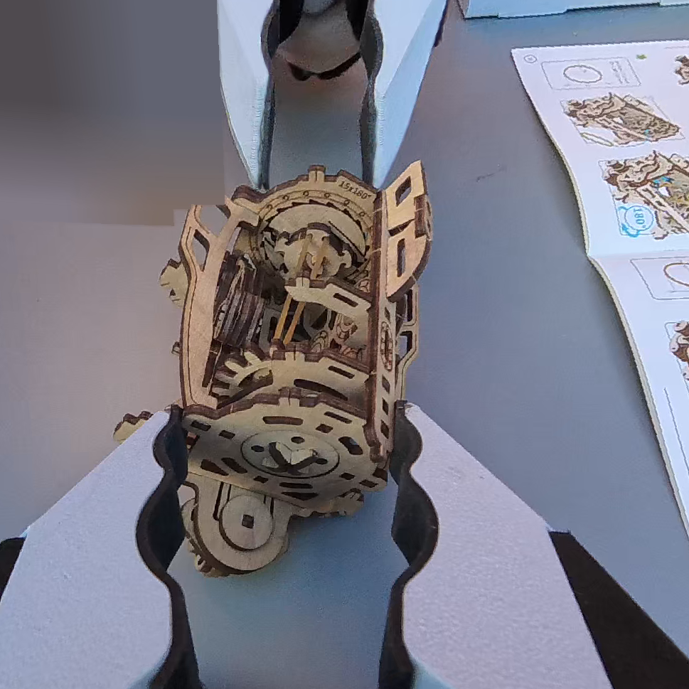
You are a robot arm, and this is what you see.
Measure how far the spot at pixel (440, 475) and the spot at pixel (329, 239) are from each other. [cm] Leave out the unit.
8.2
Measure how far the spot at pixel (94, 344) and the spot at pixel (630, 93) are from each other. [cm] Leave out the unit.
28.5
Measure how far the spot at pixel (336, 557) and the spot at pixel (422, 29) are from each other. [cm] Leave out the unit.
16.0
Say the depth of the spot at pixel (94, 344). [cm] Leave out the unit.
21.9
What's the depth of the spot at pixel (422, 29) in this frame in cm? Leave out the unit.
19.4
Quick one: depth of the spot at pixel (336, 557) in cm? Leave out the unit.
17.0
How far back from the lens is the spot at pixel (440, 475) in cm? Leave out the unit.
10.4
